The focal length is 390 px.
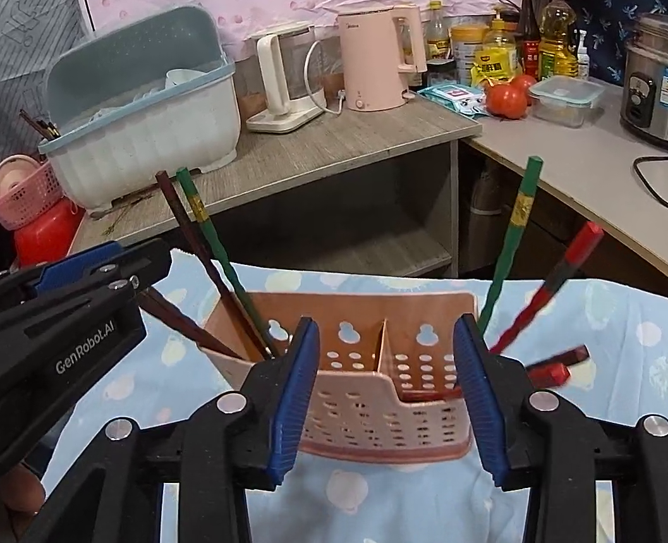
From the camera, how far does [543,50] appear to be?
77.6 cm

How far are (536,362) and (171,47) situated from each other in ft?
2.839

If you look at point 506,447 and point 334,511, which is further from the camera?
point 334,511

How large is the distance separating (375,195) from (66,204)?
2.780 ft

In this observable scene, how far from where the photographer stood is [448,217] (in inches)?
34.59

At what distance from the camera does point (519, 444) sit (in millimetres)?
68

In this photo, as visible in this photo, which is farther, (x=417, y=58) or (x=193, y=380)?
(x=417, y=58)

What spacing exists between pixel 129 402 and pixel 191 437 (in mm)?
410

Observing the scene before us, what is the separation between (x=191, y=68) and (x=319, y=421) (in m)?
0.772

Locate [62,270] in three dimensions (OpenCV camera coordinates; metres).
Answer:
(-0.125, 0.003, 0.148)

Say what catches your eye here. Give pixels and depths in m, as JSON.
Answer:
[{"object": "blue patterned cloth", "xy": [384, 521], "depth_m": 0.272}, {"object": "pink perforated utensil caddy", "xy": [384, 395], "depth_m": 0.235}]

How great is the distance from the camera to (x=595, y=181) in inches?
20.38

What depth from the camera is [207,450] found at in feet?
0.230

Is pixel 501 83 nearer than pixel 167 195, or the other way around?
pixel 167 195

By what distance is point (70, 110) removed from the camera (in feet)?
2.231

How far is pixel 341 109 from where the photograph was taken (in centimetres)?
86.7

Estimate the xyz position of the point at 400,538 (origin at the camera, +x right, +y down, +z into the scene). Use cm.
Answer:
(4.4, 21.5, 25.8)

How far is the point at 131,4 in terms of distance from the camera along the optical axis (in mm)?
654
